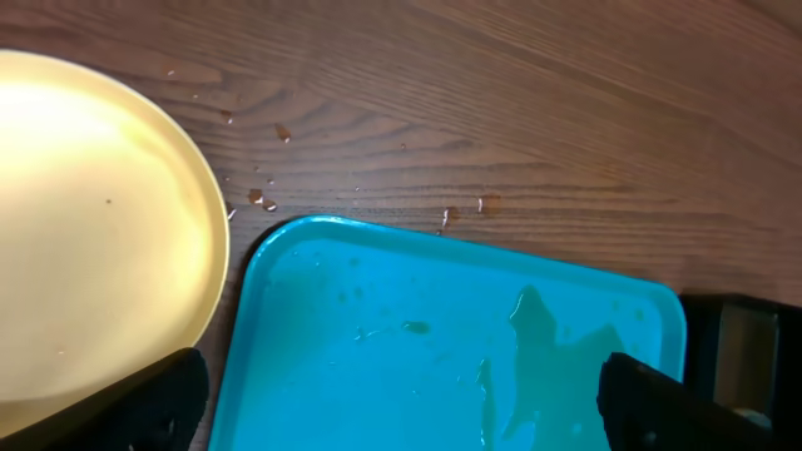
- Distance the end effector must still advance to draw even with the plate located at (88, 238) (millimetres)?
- 124mm
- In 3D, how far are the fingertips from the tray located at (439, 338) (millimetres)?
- 220mm
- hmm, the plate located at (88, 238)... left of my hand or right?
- Left
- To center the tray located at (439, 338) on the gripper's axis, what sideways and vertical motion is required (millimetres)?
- Right: 28mm and down: 139mm
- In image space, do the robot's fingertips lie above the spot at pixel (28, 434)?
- Yes
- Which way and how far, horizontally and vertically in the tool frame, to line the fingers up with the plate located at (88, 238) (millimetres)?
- Left: 172mm and down: 31mm
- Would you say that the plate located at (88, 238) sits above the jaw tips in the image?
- Yes
